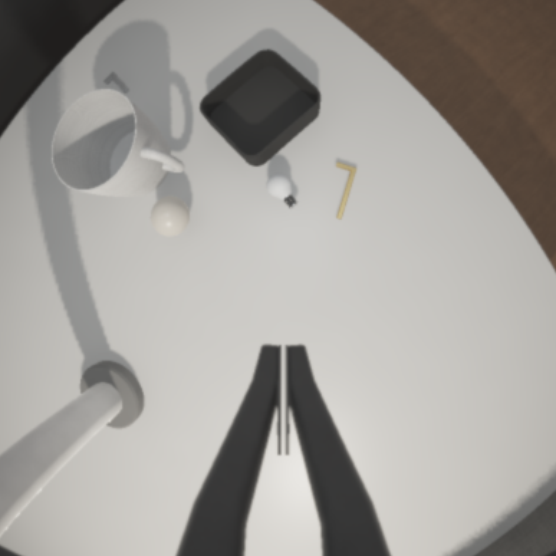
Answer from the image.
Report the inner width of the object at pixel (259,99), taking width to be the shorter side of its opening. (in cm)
9
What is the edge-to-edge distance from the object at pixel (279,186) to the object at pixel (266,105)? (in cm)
2
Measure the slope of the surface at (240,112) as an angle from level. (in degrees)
0
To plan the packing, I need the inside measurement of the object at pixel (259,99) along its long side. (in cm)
10
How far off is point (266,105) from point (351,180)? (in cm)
13
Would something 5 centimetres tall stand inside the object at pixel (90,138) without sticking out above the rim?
yes
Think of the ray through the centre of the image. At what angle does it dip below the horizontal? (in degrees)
83
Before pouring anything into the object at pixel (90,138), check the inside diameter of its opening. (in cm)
10
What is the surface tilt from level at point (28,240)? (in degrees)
0
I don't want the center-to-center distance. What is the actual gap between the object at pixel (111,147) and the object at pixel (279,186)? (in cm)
9
